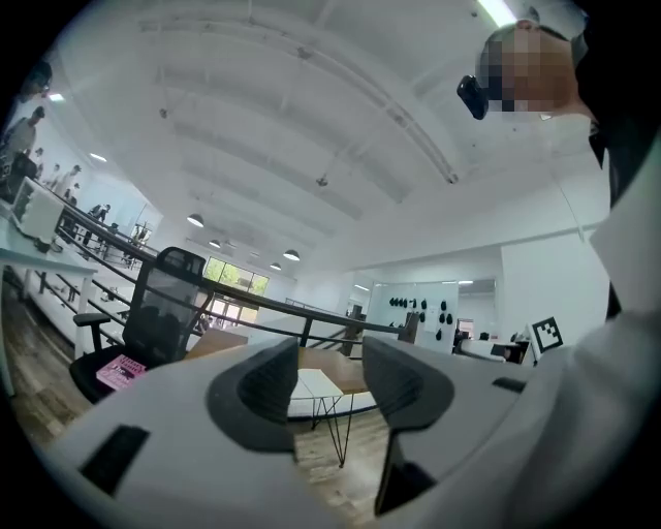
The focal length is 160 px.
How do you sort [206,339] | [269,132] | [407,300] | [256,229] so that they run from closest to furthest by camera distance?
1. [206,339]
2. [269,132]
3. [407,300]
4. [256,229]

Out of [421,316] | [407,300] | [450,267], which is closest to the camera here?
[450,267]

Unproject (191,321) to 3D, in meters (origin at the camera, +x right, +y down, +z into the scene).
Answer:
(-0.798, 0.336, 0.687)

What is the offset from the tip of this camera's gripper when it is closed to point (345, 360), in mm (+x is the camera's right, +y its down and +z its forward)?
(98, 648, 911)

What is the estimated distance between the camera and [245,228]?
557.4 cm

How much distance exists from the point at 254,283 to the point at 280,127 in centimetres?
582.7

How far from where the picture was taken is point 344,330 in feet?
10.345

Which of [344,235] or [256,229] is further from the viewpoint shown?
[256,229]

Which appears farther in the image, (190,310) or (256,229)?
(256,229)

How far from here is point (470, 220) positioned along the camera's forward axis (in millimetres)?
1733

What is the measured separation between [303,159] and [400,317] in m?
4.773

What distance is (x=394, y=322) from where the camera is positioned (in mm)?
4312

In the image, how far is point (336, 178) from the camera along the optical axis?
3.110m

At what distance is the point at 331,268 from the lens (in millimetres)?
4873

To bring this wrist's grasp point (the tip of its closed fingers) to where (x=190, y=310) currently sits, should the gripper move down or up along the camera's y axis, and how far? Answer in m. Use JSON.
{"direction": "down", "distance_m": 0.221}

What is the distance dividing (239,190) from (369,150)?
3.685 meters

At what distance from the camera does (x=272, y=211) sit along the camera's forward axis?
4633 mm

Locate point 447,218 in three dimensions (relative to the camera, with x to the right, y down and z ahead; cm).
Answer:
(183.5, -70.6, 206.3)

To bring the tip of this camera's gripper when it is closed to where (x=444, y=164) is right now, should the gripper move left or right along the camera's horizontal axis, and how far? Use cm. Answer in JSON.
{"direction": "right", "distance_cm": 170.2}

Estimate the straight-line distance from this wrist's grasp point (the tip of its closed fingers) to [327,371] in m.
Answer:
0.826

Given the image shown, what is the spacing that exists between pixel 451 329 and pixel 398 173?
364.0cm

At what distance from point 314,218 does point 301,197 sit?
891 millimetres

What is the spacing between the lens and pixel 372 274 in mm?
4804

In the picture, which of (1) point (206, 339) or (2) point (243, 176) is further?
(2) point (243, 176)

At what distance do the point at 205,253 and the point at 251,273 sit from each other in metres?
2.252

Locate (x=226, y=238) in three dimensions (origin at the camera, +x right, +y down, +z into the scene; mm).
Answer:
(-4252, -1035, 5645)

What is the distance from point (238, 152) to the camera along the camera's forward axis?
275.8cm
